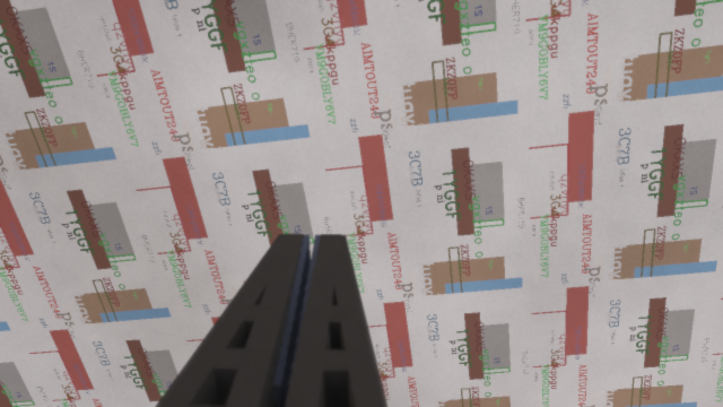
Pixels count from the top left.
How far into the scene is the surface at (373, 93), counting from the camera?
a. 173 mm b. 305 mm
a

Now find how far the surface at (136, 273) is from the surface at (722, 174).
a. 181 mm b. 82 mm c. 398 mm
a

what is distance of the surface at (440, 273) to the camera
a. 199 mm b. 140 mm
a

